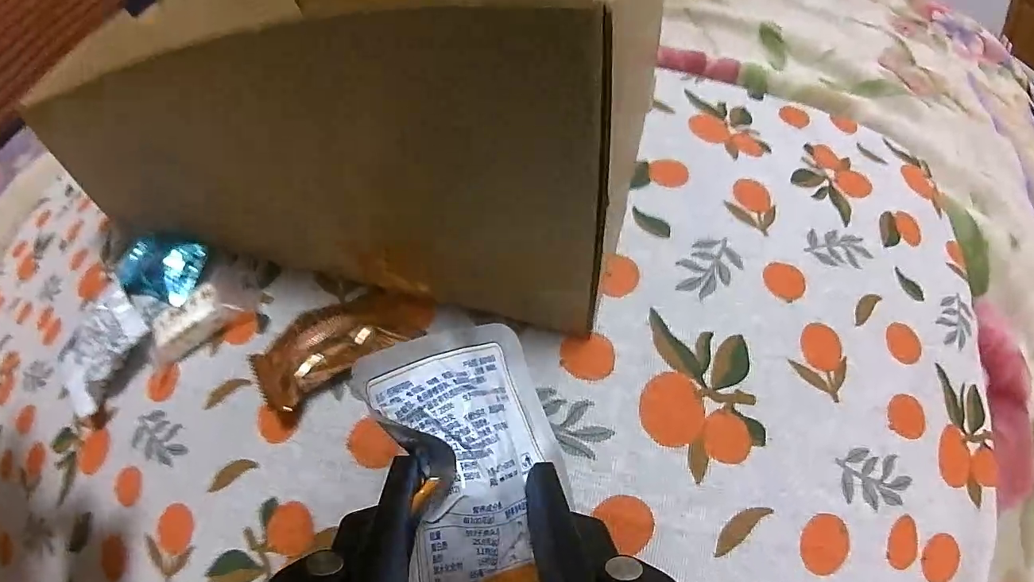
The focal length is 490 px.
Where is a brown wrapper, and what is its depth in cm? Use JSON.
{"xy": [323, 342], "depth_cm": 17.4}
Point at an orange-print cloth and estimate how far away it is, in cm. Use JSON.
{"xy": [768, 410], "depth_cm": 15.3}
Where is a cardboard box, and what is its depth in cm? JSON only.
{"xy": [402, 91], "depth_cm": 10.2}
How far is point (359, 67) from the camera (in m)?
0.10
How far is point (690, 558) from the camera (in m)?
0.14
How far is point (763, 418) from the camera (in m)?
0.15
